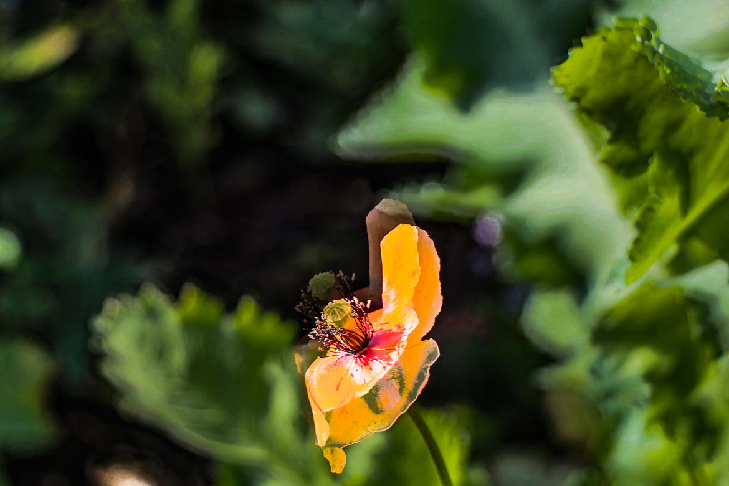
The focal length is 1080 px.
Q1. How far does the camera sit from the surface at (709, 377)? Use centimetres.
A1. 40.5 cm.

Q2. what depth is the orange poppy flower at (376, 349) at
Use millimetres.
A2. 283 mm.

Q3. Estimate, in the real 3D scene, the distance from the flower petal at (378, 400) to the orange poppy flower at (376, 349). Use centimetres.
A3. 2.7 cm.

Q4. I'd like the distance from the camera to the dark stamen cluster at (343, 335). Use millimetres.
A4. 284 mm.

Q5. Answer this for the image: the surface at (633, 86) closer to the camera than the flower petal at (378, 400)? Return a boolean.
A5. False

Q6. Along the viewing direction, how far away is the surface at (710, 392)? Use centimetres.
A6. 41.6 cm.

